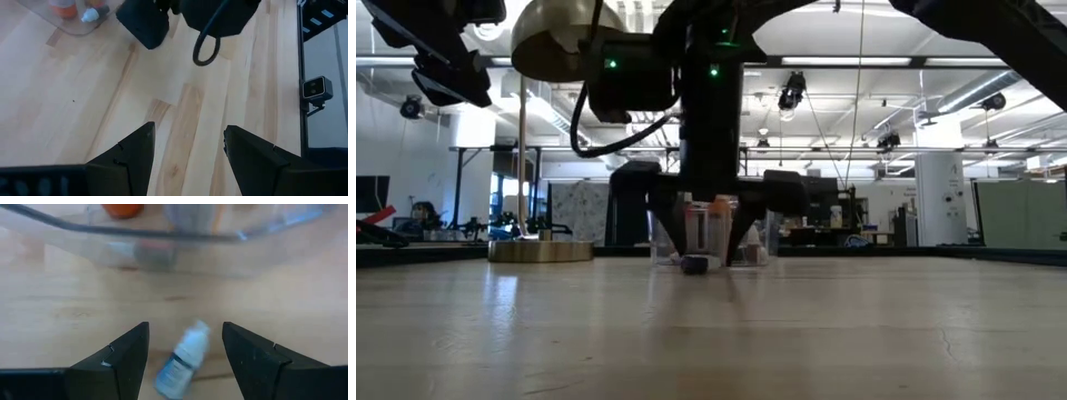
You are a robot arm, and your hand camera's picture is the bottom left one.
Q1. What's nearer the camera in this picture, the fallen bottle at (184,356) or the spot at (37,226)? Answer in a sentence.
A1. Of the two, the fallen bottle at (184,356) and the spot at (37,226), the one nearest the camera is the fallen bottle at (184,356).

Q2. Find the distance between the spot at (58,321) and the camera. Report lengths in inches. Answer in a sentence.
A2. The estimated depth of the spot at (58,321) from the camera is 5.1 inches.

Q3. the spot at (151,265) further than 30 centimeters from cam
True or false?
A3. False.

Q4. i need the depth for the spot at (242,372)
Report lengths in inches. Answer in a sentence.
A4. The spot at (242,372) lies at roughly 3.3 inches from the camera.

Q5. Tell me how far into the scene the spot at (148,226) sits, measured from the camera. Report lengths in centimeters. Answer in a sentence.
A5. From the lens, the spot at (148,226) is about 12.9 centimeters away.

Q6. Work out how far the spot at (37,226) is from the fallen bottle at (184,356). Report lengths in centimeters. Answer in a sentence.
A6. The distance from the spot at (37,226) to the fallen bottle at (184,356) is 15.1 centimeters.

